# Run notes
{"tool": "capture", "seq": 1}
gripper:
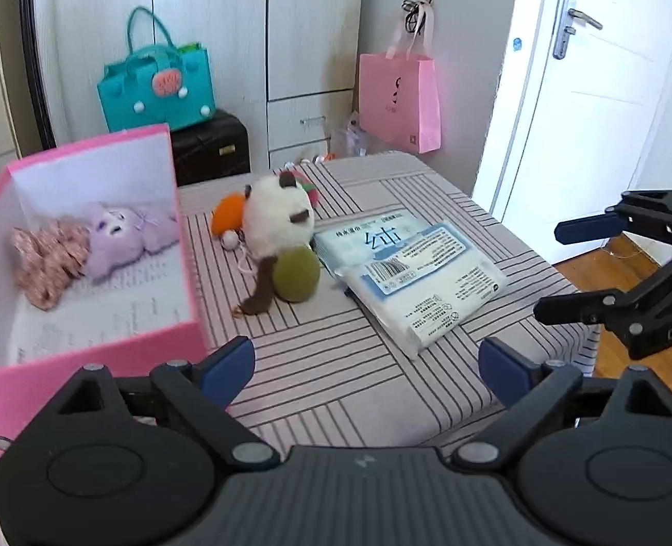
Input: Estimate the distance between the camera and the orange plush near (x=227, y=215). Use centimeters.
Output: 38.3 centimeters
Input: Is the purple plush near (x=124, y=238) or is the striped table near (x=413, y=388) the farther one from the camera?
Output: the purple plush
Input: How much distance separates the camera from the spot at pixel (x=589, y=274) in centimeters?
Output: 136.8 centimeters
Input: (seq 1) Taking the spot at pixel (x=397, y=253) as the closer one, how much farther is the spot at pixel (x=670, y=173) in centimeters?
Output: 76.1 centimeters
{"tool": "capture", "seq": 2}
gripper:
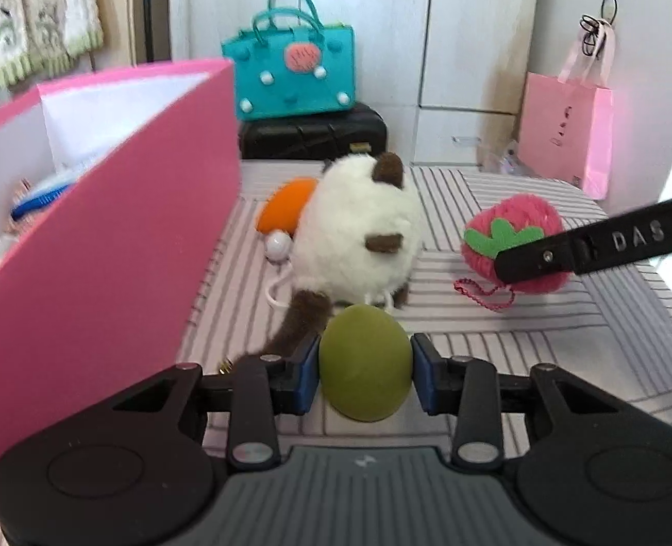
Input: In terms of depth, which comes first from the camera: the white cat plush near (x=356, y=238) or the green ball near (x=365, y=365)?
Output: the green ball
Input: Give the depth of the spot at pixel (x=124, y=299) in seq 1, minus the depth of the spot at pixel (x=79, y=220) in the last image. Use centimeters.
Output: 22.2 centimeters
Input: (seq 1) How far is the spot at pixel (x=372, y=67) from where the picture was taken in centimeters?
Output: 104.5 centimeters
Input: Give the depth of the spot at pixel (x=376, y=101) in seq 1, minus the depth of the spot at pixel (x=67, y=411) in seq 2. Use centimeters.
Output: 99.5 centimeters
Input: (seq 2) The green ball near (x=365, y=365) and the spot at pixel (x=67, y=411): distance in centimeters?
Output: 10.0 centimeters
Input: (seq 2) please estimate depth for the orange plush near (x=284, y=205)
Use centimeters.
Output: 24.3 centimeters
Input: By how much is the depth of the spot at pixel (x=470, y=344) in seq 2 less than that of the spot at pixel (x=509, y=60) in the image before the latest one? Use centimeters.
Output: 52.2 centimeters
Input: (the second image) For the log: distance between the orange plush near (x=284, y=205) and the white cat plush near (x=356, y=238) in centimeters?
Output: 7.9 centimeters
